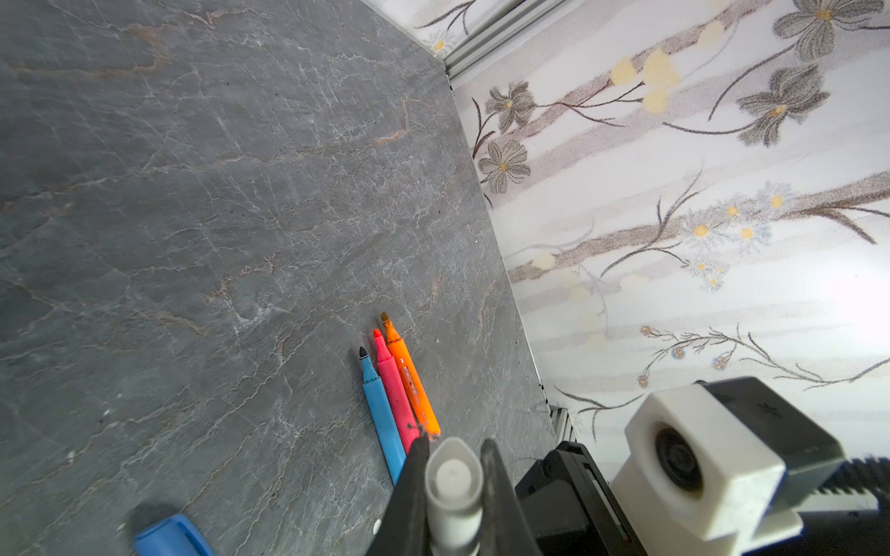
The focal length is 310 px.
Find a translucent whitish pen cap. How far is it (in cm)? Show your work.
Pixel: (452, 479)
Endpoints: (426, 496), (480, 496)
Size in pixels = 480 - 426 = 54 px
True size ≈ 1.1 cm
Depth = focal length * true size / size in pixels = 310 * 1.1 / 54 = 6.3 cm
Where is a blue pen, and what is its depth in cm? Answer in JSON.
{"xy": [378, 402], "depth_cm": 23.3}
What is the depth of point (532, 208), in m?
0.631
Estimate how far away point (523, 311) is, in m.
0.685
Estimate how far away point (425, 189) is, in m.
0.400
